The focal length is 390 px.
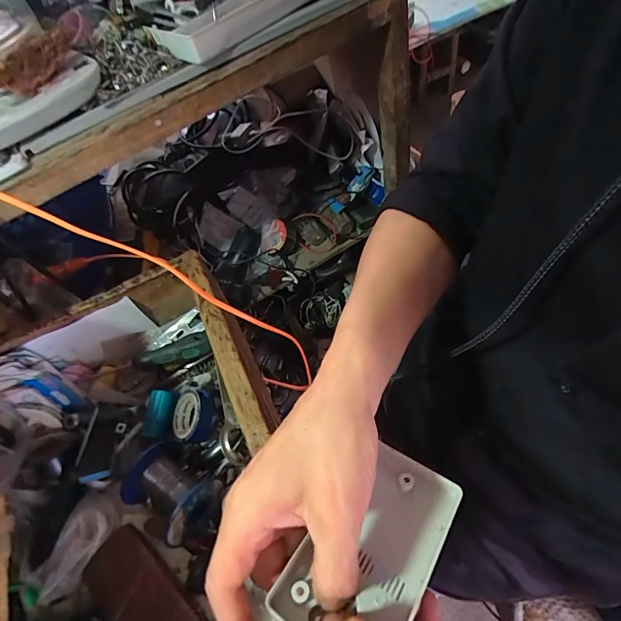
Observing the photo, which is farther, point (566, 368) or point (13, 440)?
point (13, 440)

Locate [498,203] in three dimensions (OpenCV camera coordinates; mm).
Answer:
(139, -79, 287)

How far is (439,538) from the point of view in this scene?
0.227 m

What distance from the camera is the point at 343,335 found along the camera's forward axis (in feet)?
0.834

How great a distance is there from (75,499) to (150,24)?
505mm

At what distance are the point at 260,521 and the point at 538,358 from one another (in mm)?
221

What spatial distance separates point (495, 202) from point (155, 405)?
36.5cm

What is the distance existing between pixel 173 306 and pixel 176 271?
115 millimetres

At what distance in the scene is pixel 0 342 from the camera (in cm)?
39.1

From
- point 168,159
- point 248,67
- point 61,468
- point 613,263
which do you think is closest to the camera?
point 613,263

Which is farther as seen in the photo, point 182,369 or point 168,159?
point 168,159

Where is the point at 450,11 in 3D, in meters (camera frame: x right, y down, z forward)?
(0.532, -1.139, 1.472)

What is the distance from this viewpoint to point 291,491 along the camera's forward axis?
20.0 cm

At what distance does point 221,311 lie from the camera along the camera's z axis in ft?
1.222

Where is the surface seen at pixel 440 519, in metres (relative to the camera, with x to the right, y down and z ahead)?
(0.079, 0.126, 0.234)

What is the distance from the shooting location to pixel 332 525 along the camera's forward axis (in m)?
0.188

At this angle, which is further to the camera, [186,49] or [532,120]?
[186,49]

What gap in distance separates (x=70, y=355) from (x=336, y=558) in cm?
38.4

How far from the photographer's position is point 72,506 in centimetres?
37.4

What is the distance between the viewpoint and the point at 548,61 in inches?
8.83

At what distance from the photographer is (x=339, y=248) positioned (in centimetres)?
77.9

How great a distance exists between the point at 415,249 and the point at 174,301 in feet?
0.920

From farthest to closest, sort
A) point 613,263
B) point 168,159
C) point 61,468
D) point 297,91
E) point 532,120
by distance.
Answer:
point 168,159, point 297,91, point 61,468, point 532,120, point 613,263
